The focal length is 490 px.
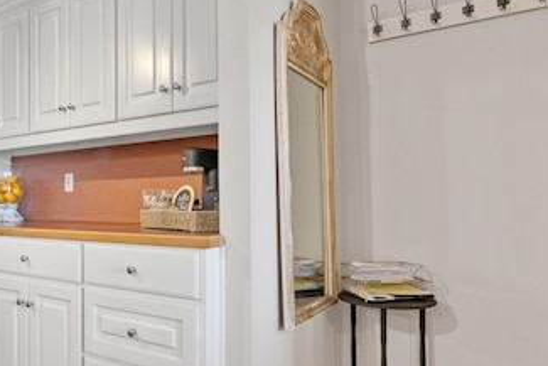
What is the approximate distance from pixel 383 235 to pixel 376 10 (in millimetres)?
1067

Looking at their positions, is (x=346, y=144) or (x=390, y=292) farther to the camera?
(x=346, y=144)

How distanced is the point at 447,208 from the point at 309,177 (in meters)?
0.68

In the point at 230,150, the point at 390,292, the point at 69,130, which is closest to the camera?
the point at 230,150

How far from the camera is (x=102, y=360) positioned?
1.84 metres

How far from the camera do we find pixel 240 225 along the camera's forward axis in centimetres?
168

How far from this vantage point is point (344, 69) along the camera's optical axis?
2548 millimetres

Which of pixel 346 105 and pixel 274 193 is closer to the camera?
pixel 274 193

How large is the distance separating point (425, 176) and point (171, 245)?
1274 mm

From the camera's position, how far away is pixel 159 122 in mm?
2234

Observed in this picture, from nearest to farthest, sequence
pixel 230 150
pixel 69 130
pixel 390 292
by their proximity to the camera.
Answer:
pixel 230 150 < pixel 390 292 < pixel 69 130

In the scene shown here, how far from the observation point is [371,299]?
6.79ft

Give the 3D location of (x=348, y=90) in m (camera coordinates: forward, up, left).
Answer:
(2.55, 0.45, -0.35)

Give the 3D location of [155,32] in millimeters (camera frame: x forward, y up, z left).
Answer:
(2250, 678, 549)

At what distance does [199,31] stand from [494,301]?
1725 mm

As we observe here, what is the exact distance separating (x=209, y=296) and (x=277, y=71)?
2.80ft

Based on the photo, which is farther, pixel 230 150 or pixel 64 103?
pixel 64 103

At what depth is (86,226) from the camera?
2314 mm

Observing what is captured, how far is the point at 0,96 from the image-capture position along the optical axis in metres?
2.81

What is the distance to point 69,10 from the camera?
2.53 m

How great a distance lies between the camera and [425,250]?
92.9 inches

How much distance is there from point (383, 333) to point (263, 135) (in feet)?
3.34

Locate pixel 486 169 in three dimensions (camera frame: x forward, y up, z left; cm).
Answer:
(227, 5, -90)
